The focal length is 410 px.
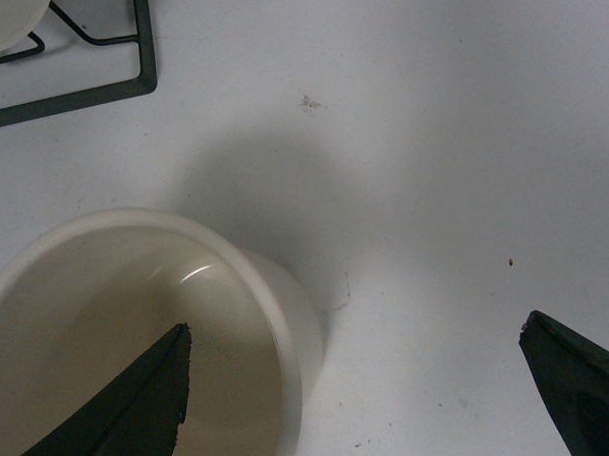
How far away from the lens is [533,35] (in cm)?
18.5

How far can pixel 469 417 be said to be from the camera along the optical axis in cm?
16.5

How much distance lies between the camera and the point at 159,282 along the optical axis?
187 millimetres

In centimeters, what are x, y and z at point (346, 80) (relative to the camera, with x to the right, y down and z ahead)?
(2.0, -7.0, 19.5)

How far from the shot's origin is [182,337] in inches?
3.77

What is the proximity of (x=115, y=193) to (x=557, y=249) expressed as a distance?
8.15 inches

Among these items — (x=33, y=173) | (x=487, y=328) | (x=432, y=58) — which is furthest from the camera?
(x=33, y=173)

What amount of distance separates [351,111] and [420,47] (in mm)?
44

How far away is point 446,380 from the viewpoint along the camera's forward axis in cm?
16.9

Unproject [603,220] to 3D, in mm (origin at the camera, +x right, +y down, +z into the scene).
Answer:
(126, -3, 169)

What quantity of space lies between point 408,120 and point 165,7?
0.466 ft

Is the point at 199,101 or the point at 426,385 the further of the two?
the point at 199,101

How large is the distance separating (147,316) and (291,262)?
0.071 m

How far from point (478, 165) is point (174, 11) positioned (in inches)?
6.80

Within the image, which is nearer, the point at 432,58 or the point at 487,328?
the point at 487,328

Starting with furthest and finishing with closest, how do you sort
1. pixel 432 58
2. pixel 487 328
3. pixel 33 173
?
pixel 33 173 → pixel 432 58 → pixel 487 328

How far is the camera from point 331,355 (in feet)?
0.582

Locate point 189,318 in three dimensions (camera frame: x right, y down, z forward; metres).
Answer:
(-0.054, 0.042, 0.189)

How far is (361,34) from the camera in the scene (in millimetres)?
197

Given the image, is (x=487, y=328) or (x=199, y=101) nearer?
(x=487, y=328)

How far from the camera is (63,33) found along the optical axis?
0.694 ft

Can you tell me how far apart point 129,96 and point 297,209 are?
107 millimetres

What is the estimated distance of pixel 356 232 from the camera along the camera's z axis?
0.183 metres
